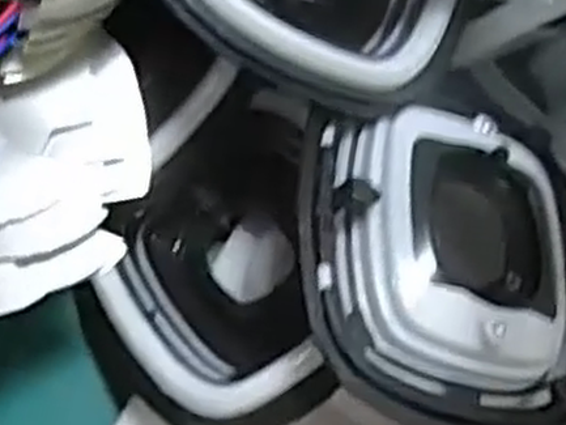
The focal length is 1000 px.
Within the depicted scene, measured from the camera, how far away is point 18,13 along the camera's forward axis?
0.342 m

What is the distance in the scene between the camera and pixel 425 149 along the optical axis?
14.48 inches

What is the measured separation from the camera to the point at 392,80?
37.3 centimetres

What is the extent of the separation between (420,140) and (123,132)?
4.34 inches

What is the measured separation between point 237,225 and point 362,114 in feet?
0.274

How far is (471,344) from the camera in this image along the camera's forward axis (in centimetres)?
34.5

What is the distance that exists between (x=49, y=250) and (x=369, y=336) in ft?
0.380

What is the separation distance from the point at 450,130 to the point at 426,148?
0.015m

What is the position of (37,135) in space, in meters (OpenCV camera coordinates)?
(-0.091, -0.029, 0.364)

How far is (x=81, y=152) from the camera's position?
1.201ft

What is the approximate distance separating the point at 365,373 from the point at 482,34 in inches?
5.81

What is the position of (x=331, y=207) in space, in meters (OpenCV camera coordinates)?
(0.017, -0.002, 0.357)

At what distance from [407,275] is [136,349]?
0.346ft

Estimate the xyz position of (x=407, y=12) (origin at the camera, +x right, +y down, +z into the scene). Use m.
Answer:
(0.048, -0.079, 0.396)

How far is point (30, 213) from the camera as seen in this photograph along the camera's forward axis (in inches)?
13.88

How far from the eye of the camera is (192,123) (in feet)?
1.315

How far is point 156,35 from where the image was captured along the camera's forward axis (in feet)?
1.331

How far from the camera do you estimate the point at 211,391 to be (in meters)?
0.363
